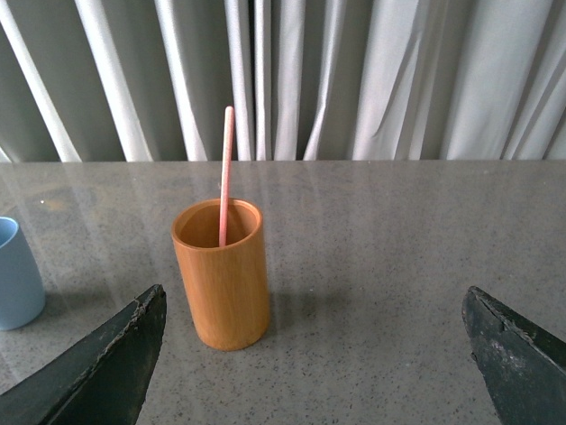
- How far is the surface at <305, 302> from where the picture was taken? Tell me briefly.
- Depth: 405 mm.
- ok so the surface at <429, 190> and the surface at <95, 309>, which one is further away from the camera in this shot
Tell me briefly.
- The surface at <429, 190>, I'd say.
- In three-dimensional space, how far apart are the surface at <94, 276> and the surface at <244, 169>? Tell me briefly.
- Approximately 330 mm.
- Say which is nearer to the lens: the surface at <148, 279> or the surface at <77, 230>. Tell me briefly.
- Closer: the surface at <148, 279>
